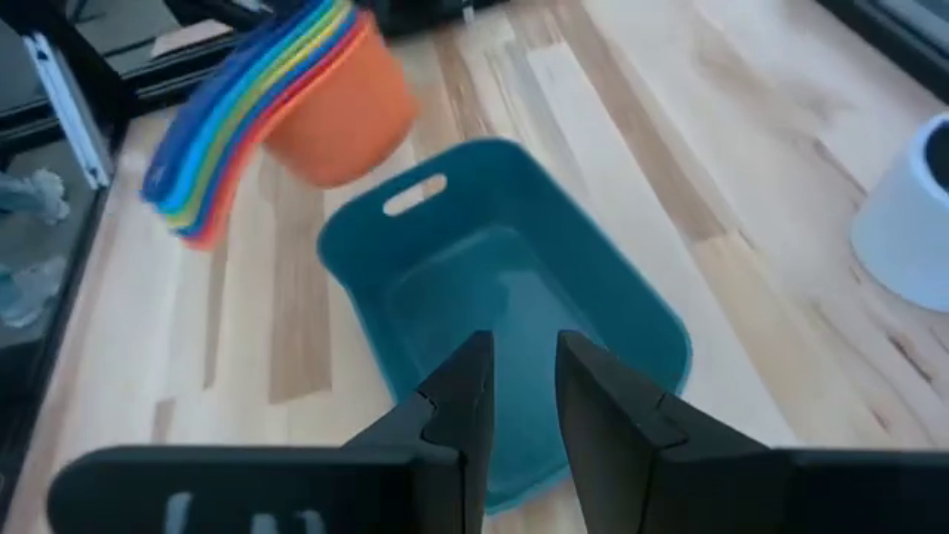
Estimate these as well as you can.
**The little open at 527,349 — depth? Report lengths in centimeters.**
32 cm

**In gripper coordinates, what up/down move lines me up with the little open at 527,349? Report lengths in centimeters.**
10 cm down

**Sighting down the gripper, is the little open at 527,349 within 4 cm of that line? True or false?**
false

